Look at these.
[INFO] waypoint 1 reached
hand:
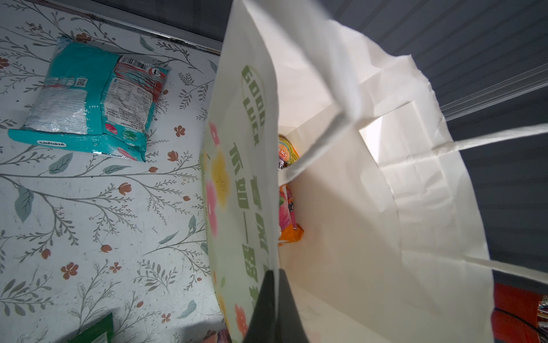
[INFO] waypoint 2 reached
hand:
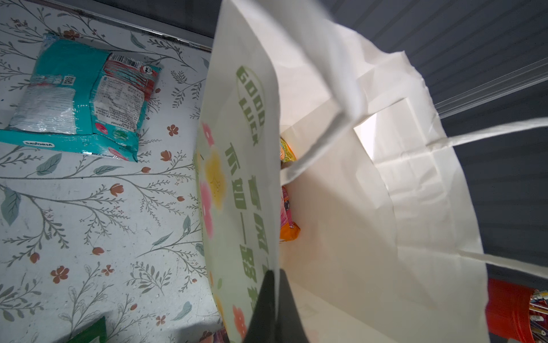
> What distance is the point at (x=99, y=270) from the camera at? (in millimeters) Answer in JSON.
{"result_mm": 243}
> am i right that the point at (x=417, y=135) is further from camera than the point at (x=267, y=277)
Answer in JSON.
{"result": true}
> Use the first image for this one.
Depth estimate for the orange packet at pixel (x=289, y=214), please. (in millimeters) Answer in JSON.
{"result_mm": 272}
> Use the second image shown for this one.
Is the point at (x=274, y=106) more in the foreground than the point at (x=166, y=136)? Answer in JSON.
{"result": true}
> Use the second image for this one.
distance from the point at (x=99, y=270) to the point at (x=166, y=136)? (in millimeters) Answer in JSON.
{"result_mm": 184}
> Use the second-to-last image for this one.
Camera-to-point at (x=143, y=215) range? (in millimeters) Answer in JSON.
{"result_mm": 273}
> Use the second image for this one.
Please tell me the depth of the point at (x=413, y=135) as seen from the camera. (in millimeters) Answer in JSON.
{"result_mm": 142}
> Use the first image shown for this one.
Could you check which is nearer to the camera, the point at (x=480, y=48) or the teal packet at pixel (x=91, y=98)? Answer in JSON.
{"result": "teal packet at pixel (x=91, y=98)"}
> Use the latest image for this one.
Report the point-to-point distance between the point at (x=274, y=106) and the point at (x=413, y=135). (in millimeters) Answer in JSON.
{"result_mm": 125}
